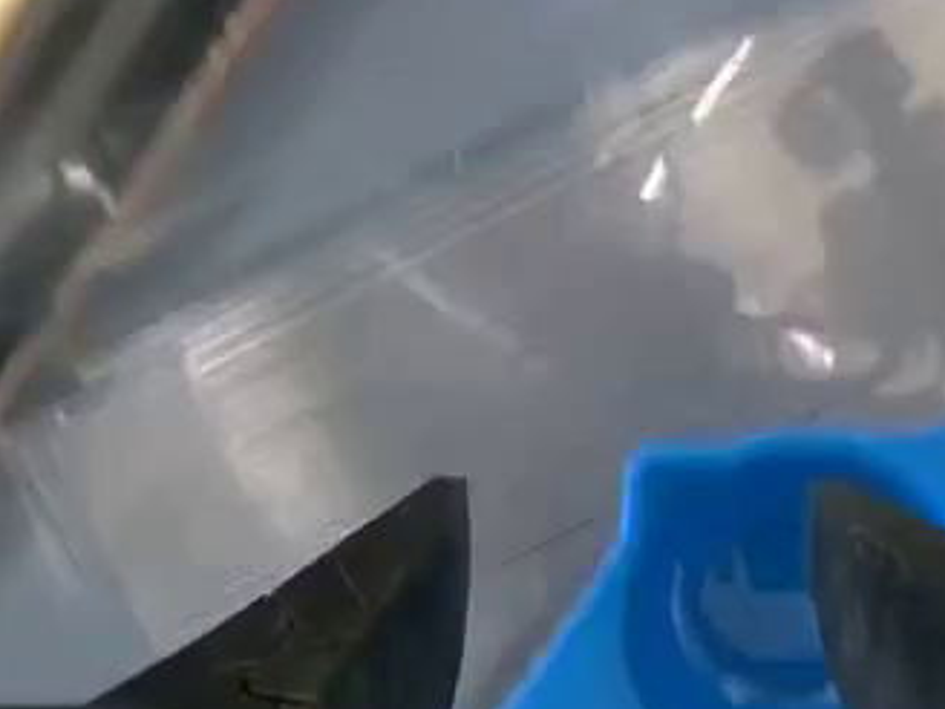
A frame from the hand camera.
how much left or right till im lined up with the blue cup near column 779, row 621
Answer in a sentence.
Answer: To line the gripper up with the blue cup near column 779, row 621, it needs to move 2.1 centimeters right.
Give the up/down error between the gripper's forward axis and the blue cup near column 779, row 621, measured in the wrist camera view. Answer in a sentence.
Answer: On the wrist cam picture, the blue cup near column 779, row 621 is away from where the fingers aim, vertically, by 2.3 centimeters down.
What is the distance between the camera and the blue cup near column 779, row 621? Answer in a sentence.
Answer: The camera is separated from the blue cup near column 779, row 621 by 12.9 centimeters.
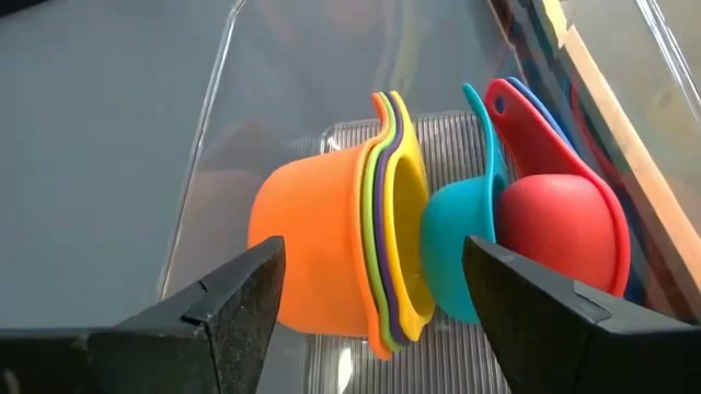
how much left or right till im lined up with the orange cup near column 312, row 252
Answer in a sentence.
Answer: To line the gripper up with the orange cup near column 312, row 252, it needs to move 2.3 centimeters left.
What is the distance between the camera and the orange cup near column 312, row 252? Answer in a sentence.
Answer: The camera is separated from the orange cup near column 312, row 252 by 12.0 centimeters.
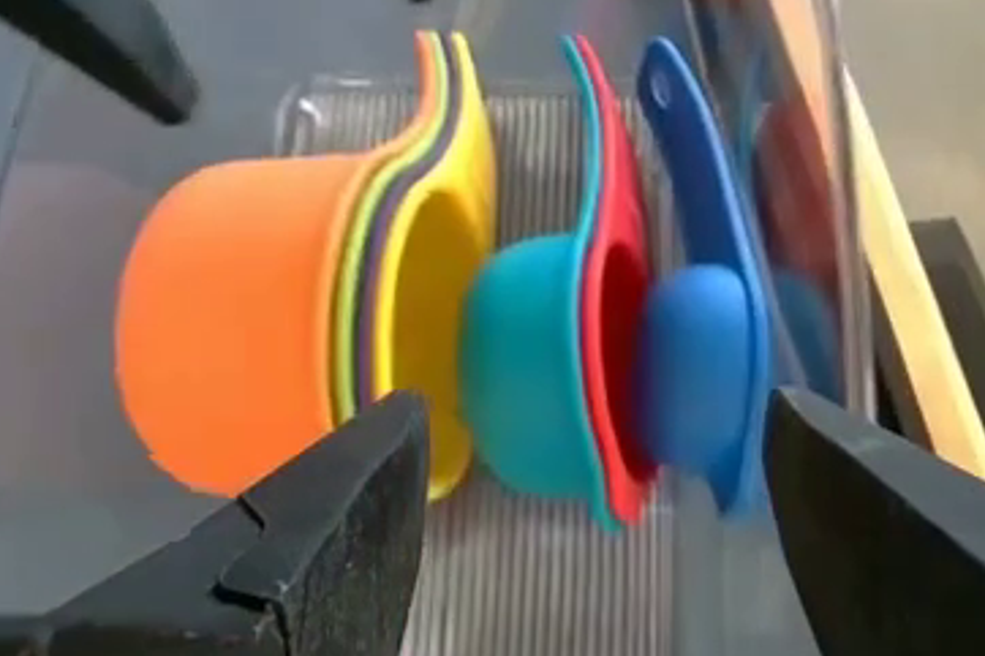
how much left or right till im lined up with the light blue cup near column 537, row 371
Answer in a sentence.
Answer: To line the gripper up with the light blue cup near column 537, row 371, it needs to move 1.1 centimeters left.
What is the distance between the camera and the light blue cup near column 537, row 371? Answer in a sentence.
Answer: The camera is separated from the light blue cup near column 537, row 371 by 17.3 centimeters.
